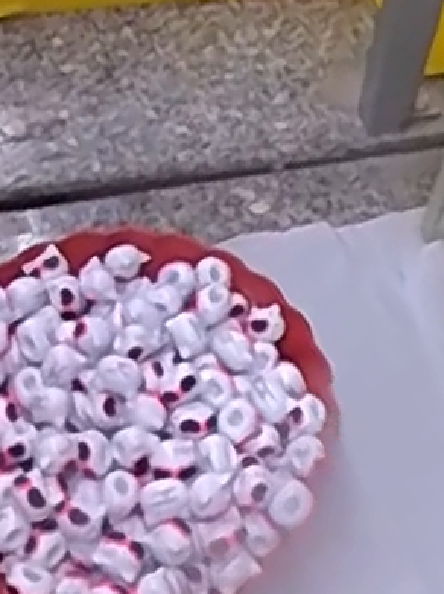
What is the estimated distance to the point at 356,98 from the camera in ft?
2.657

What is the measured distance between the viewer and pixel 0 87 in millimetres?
793

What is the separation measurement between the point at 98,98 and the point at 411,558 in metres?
0.395

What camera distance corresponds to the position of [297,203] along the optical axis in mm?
756

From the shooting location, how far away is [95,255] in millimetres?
670

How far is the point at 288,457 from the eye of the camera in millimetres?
611

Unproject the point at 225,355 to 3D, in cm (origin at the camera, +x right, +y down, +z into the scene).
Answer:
(0.2, 3.4, 62.8)

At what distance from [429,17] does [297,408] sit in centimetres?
27.6

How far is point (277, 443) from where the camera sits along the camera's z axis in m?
0.621

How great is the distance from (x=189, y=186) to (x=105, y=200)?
6.2cm

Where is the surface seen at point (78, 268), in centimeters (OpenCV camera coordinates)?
(-9.3, -1.8, 67.1)

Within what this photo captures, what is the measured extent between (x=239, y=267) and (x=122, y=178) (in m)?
0.139

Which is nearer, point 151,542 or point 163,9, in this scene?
point 151,542

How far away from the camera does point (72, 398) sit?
24.28 inches

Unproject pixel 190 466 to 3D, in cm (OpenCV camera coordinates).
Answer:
(-1.8, 9.2, 59.1)

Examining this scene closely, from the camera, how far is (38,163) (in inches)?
29.69

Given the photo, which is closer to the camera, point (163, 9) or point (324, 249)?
point (324, 249)

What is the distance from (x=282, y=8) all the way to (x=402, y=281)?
0.273 metres

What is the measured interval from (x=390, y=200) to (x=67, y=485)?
12.37 inches

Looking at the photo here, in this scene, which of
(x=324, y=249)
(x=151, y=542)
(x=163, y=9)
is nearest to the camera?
(x=151, y=542)

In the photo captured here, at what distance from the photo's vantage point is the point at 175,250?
683 mm

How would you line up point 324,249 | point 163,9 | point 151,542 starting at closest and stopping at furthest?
point 151,542 < point 324,249 < point 163,9
